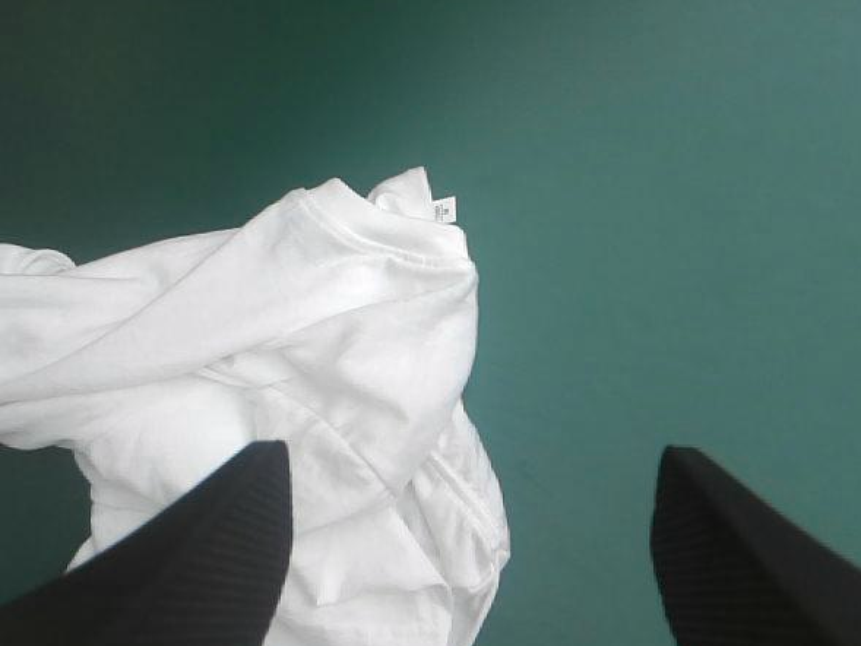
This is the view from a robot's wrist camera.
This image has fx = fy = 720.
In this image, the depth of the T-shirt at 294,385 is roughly 355 millimetres.
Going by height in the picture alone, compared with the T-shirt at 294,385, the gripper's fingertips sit lower.
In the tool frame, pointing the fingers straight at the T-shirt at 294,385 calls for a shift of 86 millimetres left and 89 millimetres down.
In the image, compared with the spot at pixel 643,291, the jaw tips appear lower.
